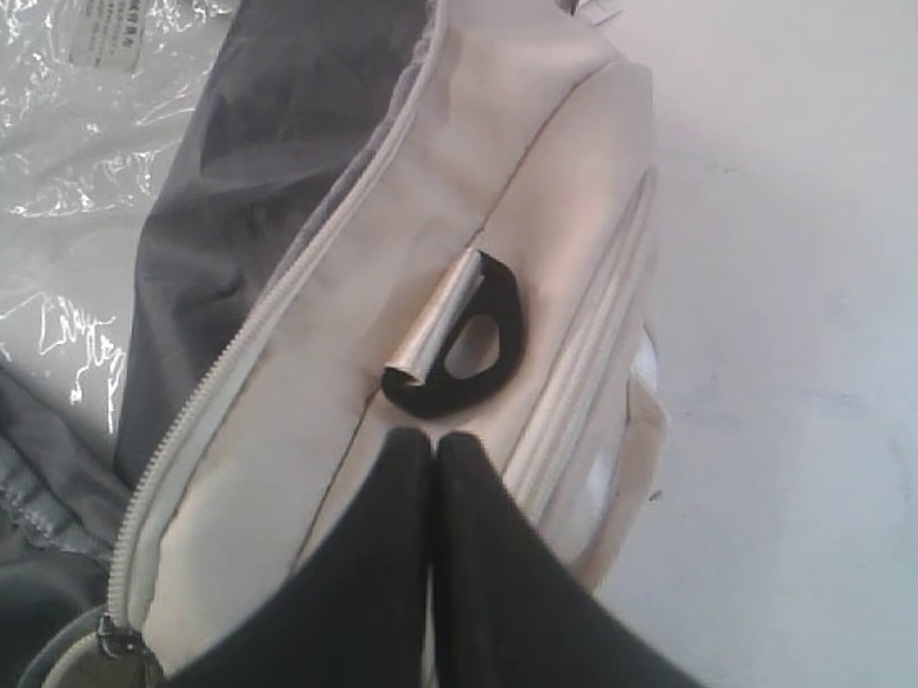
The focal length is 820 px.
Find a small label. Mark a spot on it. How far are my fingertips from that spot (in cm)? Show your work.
Where the fingertips would meet: pixel (430, 495), depth ≈ 12.0 cm
Small label: pixel (107, 42), depth ≈ 37.4 cm
Forward = object depth - fingertip depth = 37.4 - 12.0 = 25.4 cm
Right of the fingertips ≈ -14.7 cm
Down from the fingertips ≈ -13.7 cm
Total distance = √(forward² + right² + down²) = √(25.4² + (-14.7)² + (-13.7)²) = 32.4 cm
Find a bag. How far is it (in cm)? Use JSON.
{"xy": [374, 211], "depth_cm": 23.1}
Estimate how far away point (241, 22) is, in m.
0.31
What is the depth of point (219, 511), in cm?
19.2
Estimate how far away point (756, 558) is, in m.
0.37
